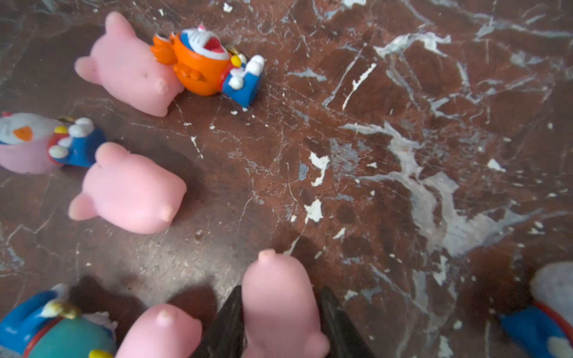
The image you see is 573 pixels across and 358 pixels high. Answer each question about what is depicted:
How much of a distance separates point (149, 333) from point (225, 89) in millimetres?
105

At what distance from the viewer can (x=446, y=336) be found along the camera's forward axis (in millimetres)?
93

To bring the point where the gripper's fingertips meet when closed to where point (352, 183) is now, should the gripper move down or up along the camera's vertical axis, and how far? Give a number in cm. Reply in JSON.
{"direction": "up", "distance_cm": 4.9}

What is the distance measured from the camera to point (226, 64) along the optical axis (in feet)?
0.320

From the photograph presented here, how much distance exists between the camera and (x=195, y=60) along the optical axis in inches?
3.58

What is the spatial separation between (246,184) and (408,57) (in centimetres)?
11.4

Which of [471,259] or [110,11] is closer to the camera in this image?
[471,259]

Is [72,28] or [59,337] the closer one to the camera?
[59,337]

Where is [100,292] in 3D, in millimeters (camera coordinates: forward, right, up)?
(104, -92, -54)

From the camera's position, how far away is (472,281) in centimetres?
9.6

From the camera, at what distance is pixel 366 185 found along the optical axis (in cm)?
10.5

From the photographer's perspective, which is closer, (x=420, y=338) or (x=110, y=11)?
(x=420, y=338)

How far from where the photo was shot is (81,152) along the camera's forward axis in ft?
0.321

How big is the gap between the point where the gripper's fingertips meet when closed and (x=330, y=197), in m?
0.052

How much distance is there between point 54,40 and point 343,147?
0.192m

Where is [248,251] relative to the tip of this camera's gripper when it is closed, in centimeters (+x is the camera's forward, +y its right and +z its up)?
(0.9, -1.4, 1.6)

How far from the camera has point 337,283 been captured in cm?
9.9

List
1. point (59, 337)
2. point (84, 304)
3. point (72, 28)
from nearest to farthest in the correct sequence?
point (59, 337) < point (84, 304) < point (72, 28)

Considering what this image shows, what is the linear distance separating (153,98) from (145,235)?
66 mm

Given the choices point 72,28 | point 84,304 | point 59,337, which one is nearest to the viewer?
point 59,337

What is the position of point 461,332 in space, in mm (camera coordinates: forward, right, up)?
(93, 84, -66)

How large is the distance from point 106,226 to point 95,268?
0.021 m

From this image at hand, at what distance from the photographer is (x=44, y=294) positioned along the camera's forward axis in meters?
0.092

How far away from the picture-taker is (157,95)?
98mm

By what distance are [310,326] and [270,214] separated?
4.9cm

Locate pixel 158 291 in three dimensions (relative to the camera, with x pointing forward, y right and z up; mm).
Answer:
(102, -61, -53)

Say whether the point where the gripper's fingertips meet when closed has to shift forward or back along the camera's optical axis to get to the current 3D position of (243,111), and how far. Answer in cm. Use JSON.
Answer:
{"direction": "forward", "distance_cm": 2.0}
